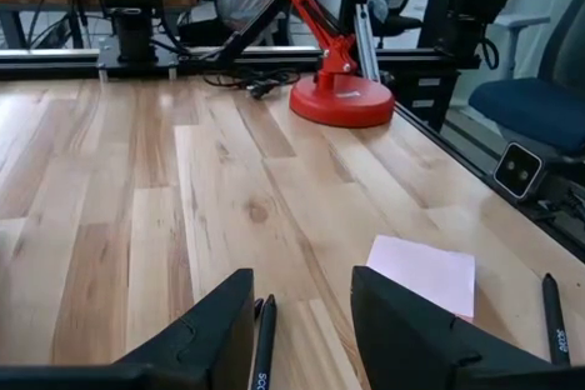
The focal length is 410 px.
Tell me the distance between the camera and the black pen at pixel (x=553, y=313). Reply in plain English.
From the lens, the black pen at pixel (x=553, y=313) is about 0.284 m away.

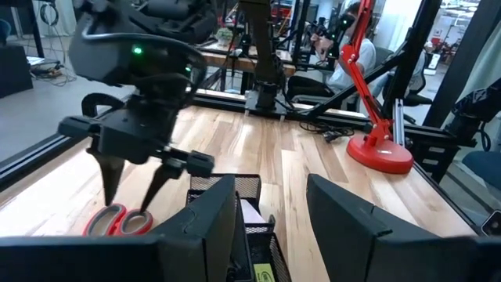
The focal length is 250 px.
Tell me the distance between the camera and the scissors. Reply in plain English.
From the lens, the scissors are about 0.329 m away.

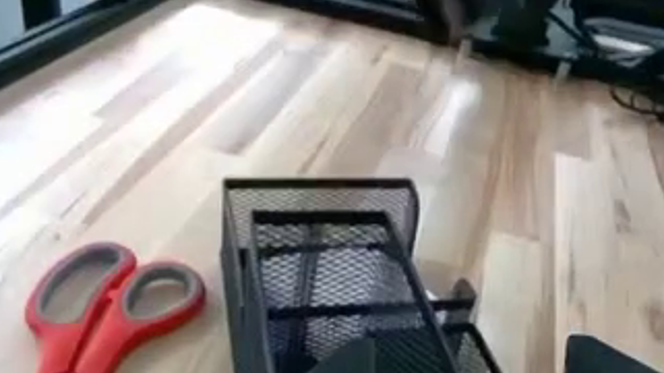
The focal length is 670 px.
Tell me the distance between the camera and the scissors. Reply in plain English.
From the lens, the scissors are about 0.316 m away.

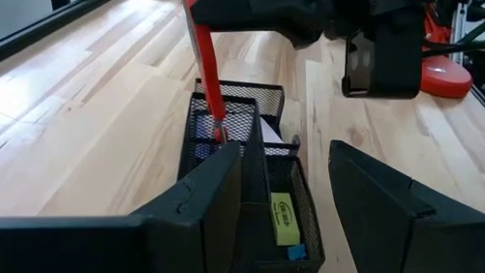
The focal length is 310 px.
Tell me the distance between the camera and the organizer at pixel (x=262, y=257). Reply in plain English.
From the lens, the organizer at pixel (x=262, y=257) is about 0.251 m away.

